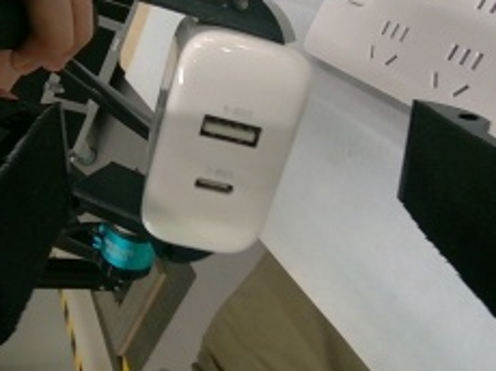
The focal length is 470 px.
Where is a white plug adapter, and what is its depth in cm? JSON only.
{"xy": [231, 100], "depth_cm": 9.1}
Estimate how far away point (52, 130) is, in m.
0.094
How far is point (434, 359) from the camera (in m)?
0.223
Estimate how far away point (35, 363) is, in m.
2.099
